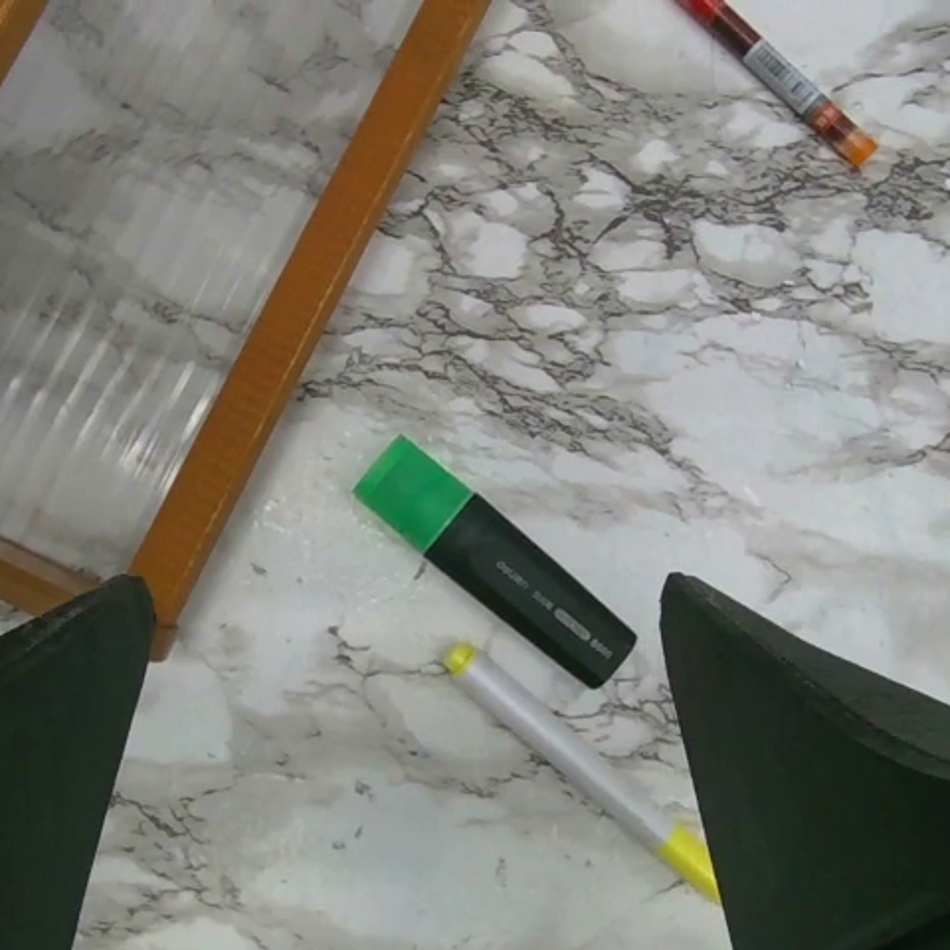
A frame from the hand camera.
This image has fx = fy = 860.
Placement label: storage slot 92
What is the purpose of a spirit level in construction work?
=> A spirit level is used to check whether a surface is perfectly horizontal or vertical.
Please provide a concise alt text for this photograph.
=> A dark two-fingered gripper hovers above writing instruments and a wooden-framed clear panel on a marbled surface.
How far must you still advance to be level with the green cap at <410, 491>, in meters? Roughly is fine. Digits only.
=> 0.10
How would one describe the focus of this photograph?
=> Slightly soft, but objects are recognizable
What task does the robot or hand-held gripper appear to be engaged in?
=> Possibly picking up pens or markers
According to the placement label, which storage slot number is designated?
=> The designated storage slot is number 92.
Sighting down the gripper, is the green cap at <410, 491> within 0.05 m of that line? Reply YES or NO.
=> NO
